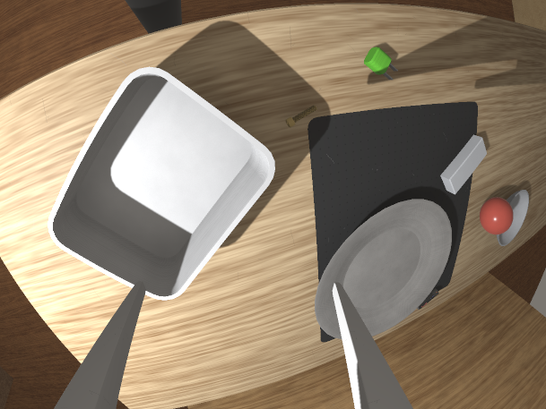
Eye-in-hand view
> i need the depth for the ball at (x=496, y=216)
Report lengths in centimeters. Answer in JSON.
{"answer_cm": 38.8}
> Of the bolt at (x=299, y=116) and the bowl at (x=519, y=216), which lies nearer to the camera? Answer in JSON.
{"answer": "bolt"}
> Please tell me the depth of the plate at (x=387, y=266) as seen from the camera. Report lengths in centimeters. Answer in JSON.
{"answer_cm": 40.2}
> Now find how far the bowl at (x=519, y=216) is from the plate at (x=387, y=266). Report lengths in centimeters. Answer in JSON.
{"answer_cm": 38.6}
> From the camera, how far is pixel (x=172, y=31)? Report lengths in centimeters. Answer in JSON.
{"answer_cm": 21.6}
> Could you work out the distance between the bin at (x=158, y=185) and the ball at (x=496, y=216)? Report lengths in centimeters. Answer in JSON.
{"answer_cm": 50.1}
> How much farther from the viewer is the block at (x=463, y=164) than the plug at (x=379, y=62)? Report lengths in centimeters. Answer in JSON.
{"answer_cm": 8.8}
> In this picture, how far from the camera is the bin at (x=158, y=185)? Report lengths in centimeters. Answer in JSON.
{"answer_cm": 26.5}
